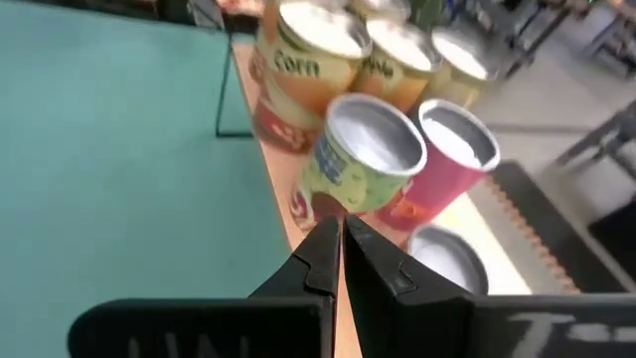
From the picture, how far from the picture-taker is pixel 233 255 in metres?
0.352

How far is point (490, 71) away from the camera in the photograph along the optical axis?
0.290 meters

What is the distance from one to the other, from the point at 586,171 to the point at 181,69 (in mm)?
3203

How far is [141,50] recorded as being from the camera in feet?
1.644

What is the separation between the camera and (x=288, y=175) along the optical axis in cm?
25.8

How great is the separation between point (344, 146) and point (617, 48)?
5248 mm

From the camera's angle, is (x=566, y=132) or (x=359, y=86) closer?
(x=359, y=86)

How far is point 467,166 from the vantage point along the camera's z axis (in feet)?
0.659

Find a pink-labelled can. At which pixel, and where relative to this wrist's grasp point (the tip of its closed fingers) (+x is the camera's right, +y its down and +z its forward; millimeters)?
[443, 170], offset (72, -22, 100)

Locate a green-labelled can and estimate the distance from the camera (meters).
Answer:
(360, 163), 0.173 meters

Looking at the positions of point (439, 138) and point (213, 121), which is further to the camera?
point (213, 121)

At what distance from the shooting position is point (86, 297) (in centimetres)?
28.5

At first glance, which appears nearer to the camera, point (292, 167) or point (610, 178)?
point (292, 167)

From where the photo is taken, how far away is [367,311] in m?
0.074

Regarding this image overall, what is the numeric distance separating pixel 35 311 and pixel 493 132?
110.11 inches

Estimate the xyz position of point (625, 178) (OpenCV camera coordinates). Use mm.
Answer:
(2637, 18, 2728)

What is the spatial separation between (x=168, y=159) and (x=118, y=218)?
3.66 inches

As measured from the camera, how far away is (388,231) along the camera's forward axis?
255 mm

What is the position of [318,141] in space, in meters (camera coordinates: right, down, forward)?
(0.001, -0.021, 0.198)
